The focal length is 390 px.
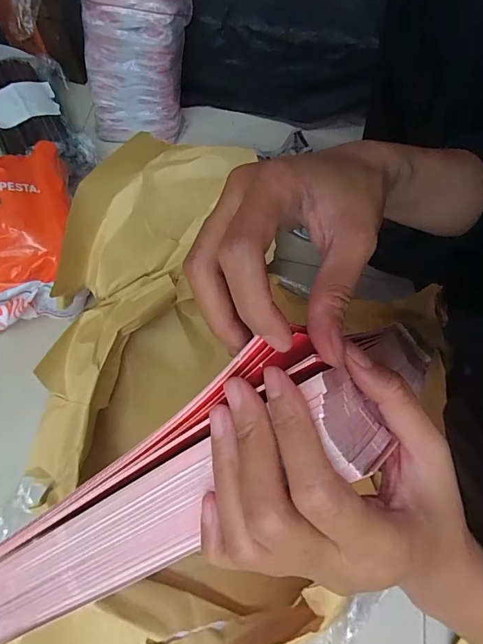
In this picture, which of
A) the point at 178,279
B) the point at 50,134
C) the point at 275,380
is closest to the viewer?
the point at 275,380

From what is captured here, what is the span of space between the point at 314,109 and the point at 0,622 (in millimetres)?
699

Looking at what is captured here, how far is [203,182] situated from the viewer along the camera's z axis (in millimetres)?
453

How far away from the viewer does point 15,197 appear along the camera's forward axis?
1.403 ft

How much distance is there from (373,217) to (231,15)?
53.7 cm

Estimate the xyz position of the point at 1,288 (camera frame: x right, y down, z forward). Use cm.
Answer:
(-28.3, -4.4, 45.1)

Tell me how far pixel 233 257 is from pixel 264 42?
0.560 meters

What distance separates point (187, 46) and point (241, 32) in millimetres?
83

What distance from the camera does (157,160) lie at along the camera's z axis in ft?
1.368

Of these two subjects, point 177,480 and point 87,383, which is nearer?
point 177,480

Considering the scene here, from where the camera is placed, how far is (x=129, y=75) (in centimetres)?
52.2

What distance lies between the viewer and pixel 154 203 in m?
0.446

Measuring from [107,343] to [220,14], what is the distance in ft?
1.615

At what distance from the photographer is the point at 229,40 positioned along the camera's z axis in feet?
1.742

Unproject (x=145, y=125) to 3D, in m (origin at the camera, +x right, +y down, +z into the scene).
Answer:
(-0.157, -0.323, 0.593)

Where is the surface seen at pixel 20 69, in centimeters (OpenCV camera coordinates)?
(-35.6, -40.7, 56.3)

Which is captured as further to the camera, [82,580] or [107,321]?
[107,321]

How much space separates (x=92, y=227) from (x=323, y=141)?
0.454m

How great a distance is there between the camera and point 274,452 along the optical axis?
0.144 metres

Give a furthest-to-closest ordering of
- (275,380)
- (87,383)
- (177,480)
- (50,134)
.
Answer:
(50,134) > (87,383) > (177,480) > (275,380)

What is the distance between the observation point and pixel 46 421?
0.421 m

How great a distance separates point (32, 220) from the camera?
433mm

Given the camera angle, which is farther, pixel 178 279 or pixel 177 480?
pixel 178 279
